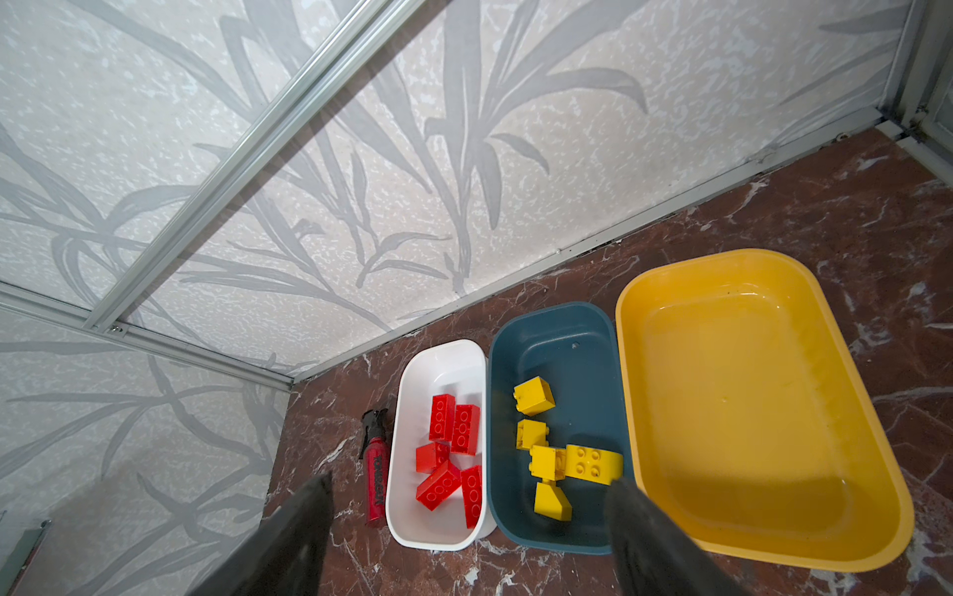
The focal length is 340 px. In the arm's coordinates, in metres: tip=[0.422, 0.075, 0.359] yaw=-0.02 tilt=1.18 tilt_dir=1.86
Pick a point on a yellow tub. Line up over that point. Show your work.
Yellow tub: pixel (762, 456)
Where the gripper would land: (670, 531)
Gap right in the picture ≈ 0.093 m
Gap up in the picture ≈ 0.051 m
Picture right, in the arm's axes = (cos(yaw), sin(yaw)) = (cos(-0.02), sin(-0.02)) = (1.000, -0.020)
Picture up, in the arm's axes = (-sin(yaw), cos(yaw)) = (0.020, 1.000)
Move = gap right × picture right + gap up × picture up = 0.093 × (1.000, -0.020) + 0.051 × (0.020, 1.000) = (0.094, 0.049) m
New position = tip + move = (0.422, 0.075) + (0.094, 0.049) = (0.516, 0.124) m
Length of the move = √(0.094² + 0.049²) = 0.106 m
Lined up before moving (within 0.02 m)? 0.106 ≥ 0.02, so no
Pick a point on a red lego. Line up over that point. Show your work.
Red lego: pixel (442, 483)
Where the gripper would land: (670, 531)
Gap right in the picture ≈ -0.264 m
Gap up in the picture ≈ 0.060 m
Picture right, in the arm's axes = (cos(yaw), sin(yaw)) = (cos(-0.02), sin(-0.02)) = (1.000, -0.020)
Picture up, in the arm's axes = (-sin(yaw), cos(yaw)) = (0.020, 1.000)
Move = gap right × picture right + gap up × picture up = -0.264 × (1.000, -0.020) + 0.060 × (0.020, 1.000) = (-0.263, 0.065) m
New position = tip + move = (0.422, 0.075) + (-0.263, 0.065) = (0.159, 0.140) m
Length of the move = √((-0.263)² + 0.065²) = 0.271 m
Lined up before moving (within 0.02 m)? 0.271 ≥ 0.02, so no
